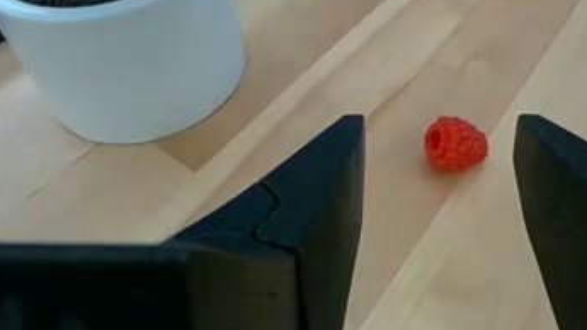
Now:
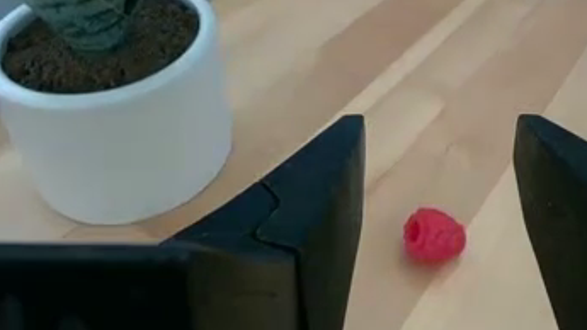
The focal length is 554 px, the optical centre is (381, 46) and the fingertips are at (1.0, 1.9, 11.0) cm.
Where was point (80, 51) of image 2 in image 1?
out of view
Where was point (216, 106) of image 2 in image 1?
[225, 23]
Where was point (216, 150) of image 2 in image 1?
[229, 70]
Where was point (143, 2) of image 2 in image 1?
out of view
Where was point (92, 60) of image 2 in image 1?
out of view
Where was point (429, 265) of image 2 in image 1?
[451, 173]
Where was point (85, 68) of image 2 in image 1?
out of view
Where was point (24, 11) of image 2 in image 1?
out of view
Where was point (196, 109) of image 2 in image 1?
[204, 24]
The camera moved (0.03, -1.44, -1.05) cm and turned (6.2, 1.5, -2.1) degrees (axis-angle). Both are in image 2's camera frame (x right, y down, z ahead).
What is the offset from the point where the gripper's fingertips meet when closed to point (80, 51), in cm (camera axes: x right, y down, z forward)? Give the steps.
In image 1: out of view, so can't triangulate
Depth by eye ≈ 22.5 cm
Right of the camera = (x - centre x) · depth / focal length = (80 - 381) · 22.5 / 554 = -12.2 cm
Down from the camera = (y - centre y) · depth / focal length = (51 - 46) · 22.5 / 554 = 0.2 cm
From the fingertips = (right, down, depth) - fingertips = (-12.2, 0.2, 22.5) - (1.0, 1.9, 11.0) = (-13.2, -1.7, 11.5) cm
Is that point where the fingertips would close? no
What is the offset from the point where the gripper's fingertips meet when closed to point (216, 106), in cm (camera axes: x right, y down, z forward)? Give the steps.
In image 1: (225, 23)
Lens distortion: small
With the camera's turn undone = (225, 23) rotated by (-6.2, -1.5, 2.1) degrees = (209, 77)
Parallax in y = 77 - 106 = -29 px
Pixels from centre = 77 - 46 = 31 px
Depth = (focal length · move down - pixels from centre · move ahead) / parallax = (554 · (-1.44) - 31 · (-1.05)) / (-29) = (-797.76 - (-32.55)) / (-29) = -765.21 / (-29) = 26.4 cm
Right of the camera = (x - centre x) · depth / focal length = (216 - 381) · 26.4 / 554 = -7.9 cm
Down from the camera = (y - centre y) · depth / focal length = (106 - 46) · 26.4 / 554 = 2.9 cm
From the fingertips = (right, down, depth) - fingertips = (-7.9, 2.9, 26.4) - (1.0, 1.9, 11.0) = (-8.9, 1.0, 15.4) cm
Is that point where the fingertips would close? no
